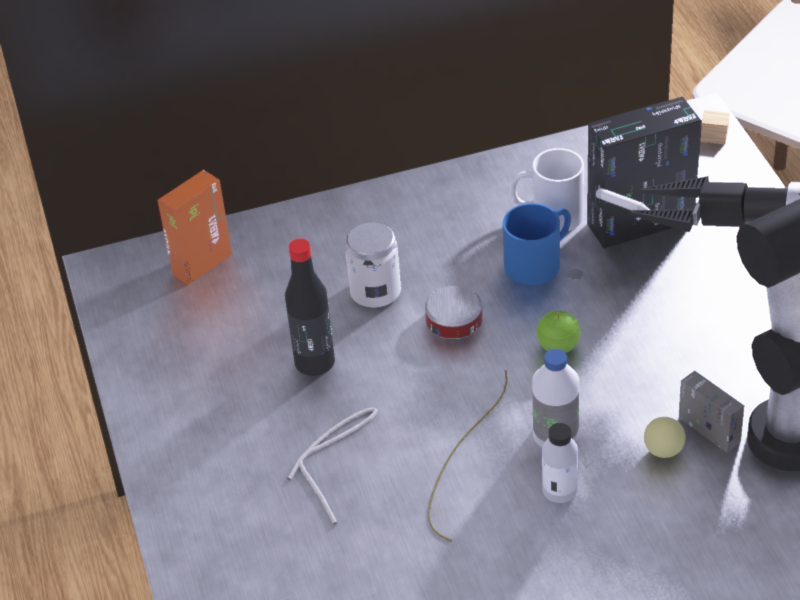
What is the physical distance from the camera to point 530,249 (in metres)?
2.775

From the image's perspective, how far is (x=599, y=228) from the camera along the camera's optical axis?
2864 mm

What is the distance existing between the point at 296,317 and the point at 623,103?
99.5 cm

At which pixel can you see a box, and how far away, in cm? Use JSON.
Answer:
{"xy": [711, 411], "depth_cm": 254.4}

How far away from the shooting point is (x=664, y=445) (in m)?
2.530

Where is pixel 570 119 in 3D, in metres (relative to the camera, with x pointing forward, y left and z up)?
(3.363, -0.308, 0.326)

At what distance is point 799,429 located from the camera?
2.508m

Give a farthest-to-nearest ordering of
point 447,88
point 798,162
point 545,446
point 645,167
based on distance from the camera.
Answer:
point 798,162 > point 447,88 > point 645,167 > point 545,446

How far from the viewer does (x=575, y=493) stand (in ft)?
8.286

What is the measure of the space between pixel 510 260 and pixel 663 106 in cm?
32.5

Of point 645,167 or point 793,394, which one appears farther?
point 645,167

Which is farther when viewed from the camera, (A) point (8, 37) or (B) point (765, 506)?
(A) point (8, 37)

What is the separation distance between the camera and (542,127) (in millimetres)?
3355

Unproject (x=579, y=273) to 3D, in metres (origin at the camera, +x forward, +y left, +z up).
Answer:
(2.835, -0.273, 0.040)

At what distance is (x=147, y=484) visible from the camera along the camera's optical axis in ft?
8.495

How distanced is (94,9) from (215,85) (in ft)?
0.852

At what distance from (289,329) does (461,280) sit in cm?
30.7

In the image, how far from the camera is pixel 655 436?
253.3 centimetres
